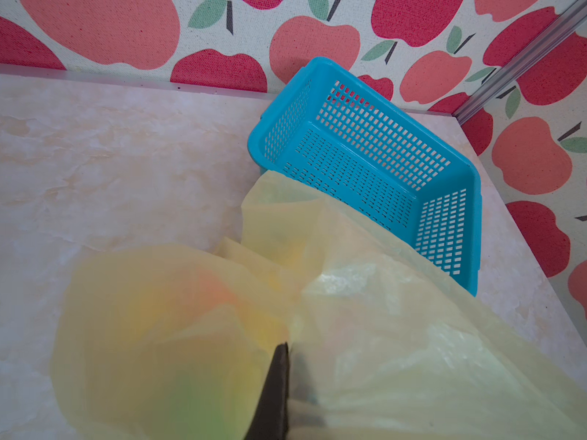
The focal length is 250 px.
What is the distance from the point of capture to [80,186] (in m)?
0.310

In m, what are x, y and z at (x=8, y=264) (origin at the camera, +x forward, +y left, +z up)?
(0.258, 0.306, -0.044)

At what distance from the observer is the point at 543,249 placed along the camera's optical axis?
2.048 ft

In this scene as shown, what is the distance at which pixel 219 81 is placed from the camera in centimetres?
47.3

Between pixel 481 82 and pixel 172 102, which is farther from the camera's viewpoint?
pixel 481 82

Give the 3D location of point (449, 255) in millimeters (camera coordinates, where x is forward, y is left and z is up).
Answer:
(385, -240, -51)

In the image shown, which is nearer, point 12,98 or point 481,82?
point 12,98

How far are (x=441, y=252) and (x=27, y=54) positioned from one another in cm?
69.1

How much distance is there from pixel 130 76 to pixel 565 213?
0.953m

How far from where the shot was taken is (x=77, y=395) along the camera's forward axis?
234mm

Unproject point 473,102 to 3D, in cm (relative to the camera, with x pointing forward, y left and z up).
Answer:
(71.5, -51.6, 31.6)

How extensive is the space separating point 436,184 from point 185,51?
50.8cm

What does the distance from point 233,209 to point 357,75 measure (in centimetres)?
41.2

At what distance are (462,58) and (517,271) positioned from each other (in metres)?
0.470

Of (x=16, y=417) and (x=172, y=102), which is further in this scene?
(x=172, y=102)

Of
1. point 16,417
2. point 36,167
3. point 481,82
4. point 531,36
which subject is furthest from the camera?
point 481,82

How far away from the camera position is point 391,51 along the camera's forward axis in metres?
0.518

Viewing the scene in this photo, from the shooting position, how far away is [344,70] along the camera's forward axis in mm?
423

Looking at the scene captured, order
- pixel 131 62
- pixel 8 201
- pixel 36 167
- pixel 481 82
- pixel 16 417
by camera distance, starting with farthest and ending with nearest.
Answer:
pixel 481 82, pixel 131 62, pixel 36 167, pixel 8 201, pixel 16 417

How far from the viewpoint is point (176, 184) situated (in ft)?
1.166

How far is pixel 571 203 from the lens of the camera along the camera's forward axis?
57.4 centimetres

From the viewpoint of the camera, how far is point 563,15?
53.5 centimetres

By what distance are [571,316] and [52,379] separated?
94.8 centimetres
